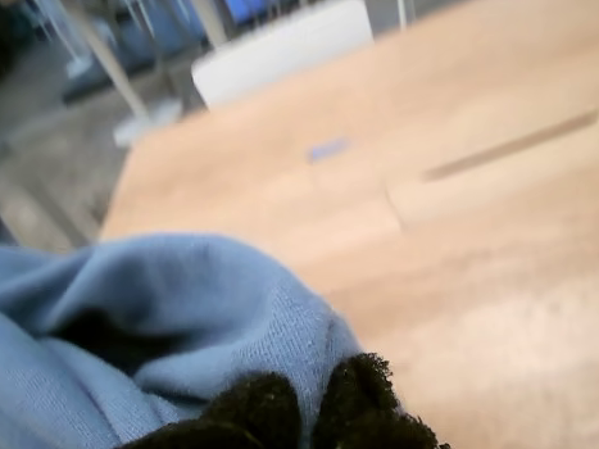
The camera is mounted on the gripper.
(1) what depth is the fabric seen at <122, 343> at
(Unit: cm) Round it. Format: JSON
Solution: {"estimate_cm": 16}
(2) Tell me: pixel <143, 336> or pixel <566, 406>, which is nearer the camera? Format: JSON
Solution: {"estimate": "pixel <143, 336>"}
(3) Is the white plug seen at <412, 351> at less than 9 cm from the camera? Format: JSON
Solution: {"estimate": null}
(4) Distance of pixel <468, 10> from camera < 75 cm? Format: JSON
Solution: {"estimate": false}
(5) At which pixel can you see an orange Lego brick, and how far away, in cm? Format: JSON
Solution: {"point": null, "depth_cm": null}
